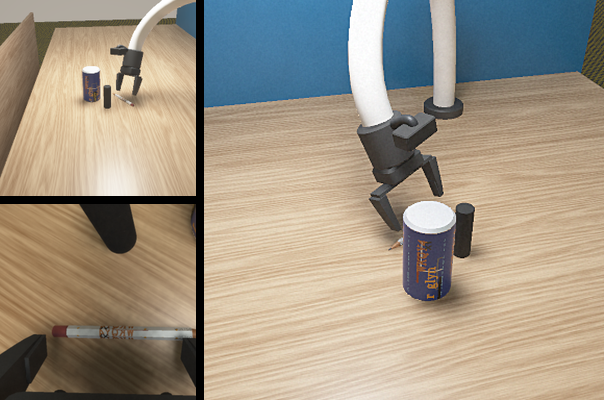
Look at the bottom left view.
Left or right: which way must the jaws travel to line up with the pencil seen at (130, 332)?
right

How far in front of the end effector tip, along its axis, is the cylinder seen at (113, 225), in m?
approximately 0.007 m

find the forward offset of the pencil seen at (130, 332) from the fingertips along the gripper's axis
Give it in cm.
approximately 2.3 cm

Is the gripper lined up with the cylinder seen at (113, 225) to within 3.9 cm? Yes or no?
no

